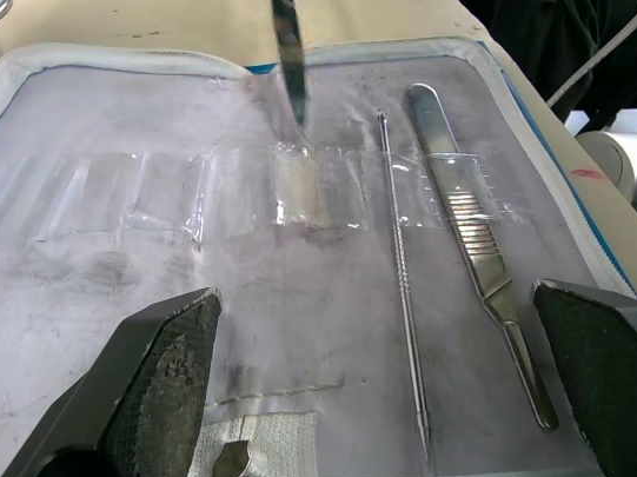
the depth at point (346, 86) (centimetres)? -> 16.4 cm
Which is closer: point (181, 351), the probe located at (403, 280)? -> point (181, 351)
whether point (146, 26) is farther from the viewer than point (617, 306) -> yep
what is distance of point (450, 425) to the camera
I need it in centimetres. -> 8.2 cm
Give the depth of point (316, 399) relative to the camera. I need it in centimetres. -> 8.7 cm
the camera and point (307, 179) more than 8 cm apart? -> yep
